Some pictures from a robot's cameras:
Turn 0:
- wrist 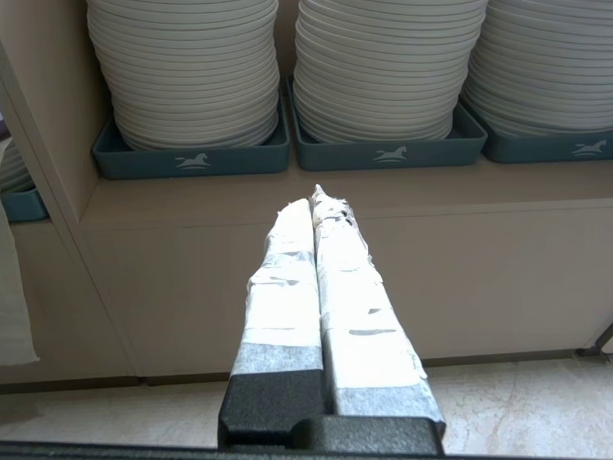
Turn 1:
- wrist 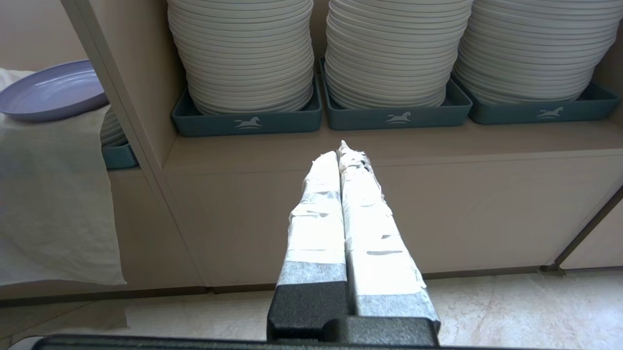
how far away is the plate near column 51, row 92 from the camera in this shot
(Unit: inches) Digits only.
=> 20.6
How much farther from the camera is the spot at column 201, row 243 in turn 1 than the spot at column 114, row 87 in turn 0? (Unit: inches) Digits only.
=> 4.3
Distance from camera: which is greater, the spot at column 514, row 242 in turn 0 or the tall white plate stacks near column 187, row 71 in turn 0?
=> spot at column 514, row 242 in turn 0
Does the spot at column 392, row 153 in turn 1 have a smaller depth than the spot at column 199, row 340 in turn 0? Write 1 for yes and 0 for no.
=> 1
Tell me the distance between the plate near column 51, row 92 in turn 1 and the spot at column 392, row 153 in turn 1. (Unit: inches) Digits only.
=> 23.1
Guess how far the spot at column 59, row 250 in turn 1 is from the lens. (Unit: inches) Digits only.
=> 21.3
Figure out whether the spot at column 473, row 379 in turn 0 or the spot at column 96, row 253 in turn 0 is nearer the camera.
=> spot at column 96, row 253 in turn 0
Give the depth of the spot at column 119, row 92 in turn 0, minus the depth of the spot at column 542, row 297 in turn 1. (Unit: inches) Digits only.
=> -9.6
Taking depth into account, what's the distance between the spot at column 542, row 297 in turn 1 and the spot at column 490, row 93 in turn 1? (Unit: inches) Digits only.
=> 21.0
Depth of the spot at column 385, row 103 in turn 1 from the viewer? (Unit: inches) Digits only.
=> 21.1
